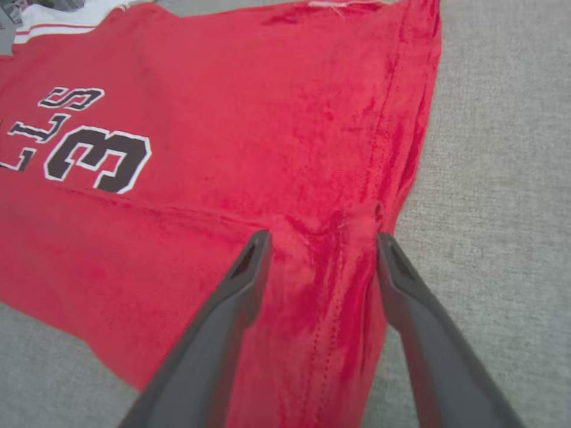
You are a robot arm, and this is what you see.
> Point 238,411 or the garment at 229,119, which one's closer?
Looks like point 238,411.
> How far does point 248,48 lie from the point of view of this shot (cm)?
19.8 cm.
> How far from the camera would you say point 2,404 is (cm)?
14.9 cm or so.
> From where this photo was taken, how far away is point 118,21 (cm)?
Its depth is about 26.0 cm.
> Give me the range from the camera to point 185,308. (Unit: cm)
13.1 cm, roughly.
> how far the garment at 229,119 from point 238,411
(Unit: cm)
14.2 cm
